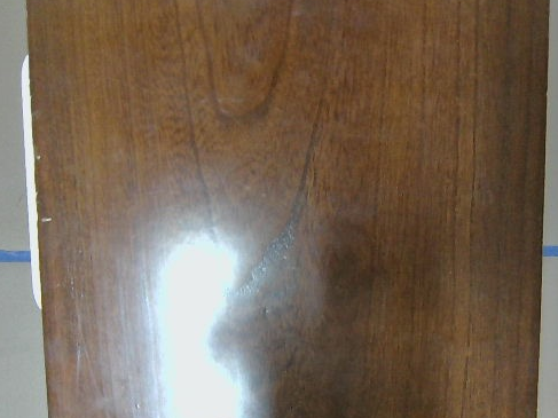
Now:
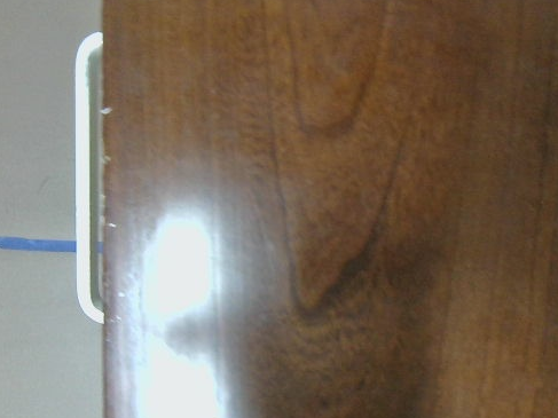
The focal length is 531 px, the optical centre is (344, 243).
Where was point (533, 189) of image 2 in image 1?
[448, 162]
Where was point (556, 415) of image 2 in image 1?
[488, 383]
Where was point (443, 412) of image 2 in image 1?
[377, 385]
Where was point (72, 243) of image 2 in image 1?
hidden
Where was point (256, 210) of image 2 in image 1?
[181, 197]
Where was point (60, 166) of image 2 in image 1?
hidden
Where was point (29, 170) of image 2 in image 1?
[8, 182]
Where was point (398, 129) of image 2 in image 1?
[311, 112]
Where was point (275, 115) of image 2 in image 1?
[193, 105]
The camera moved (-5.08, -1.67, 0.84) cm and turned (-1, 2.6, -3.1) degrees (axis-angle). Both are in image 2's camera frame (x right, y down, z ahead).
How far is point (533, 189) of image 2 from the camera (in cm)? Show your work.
Match in image 1: (448, 162)
Lens distortion: small
With the camera's turn undone = (448, 162) rotated by (1, -2.6, 3.1) degrees = (428, 158)
Shift in x = 428 - 533 = -105 px
Pixels from centre = 428 - 344 = 84 px
Depth = (focal length × move right - pixels from centre × move ahead) / shift = (531 × (-5.08) - 84 × 0.84) / (-105) = (-2697.48 - 70.56) / (-105) = -2768.04 / (-105) = 26.4 cm
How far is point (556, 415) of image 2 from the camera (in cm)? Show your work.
Match in image 1: (488, 383)
Lens distortion: small
With the camera's turn undone = (488, 383) rotated by (1, -2.6, 3.1) degrees = (454, 378)
Shift in x = 454 - 556 = -102 px
Pixels from centre = 454 - 344 = 110 px
Depth = (focal length × move right - pixels from centre × move ahead) / shift = (531 × (-5.08) - 110 × 0.84) / (-102) = (-2697.48 - 92.4) / (-102) = -2789.88 / (-102) = 27.4 cm
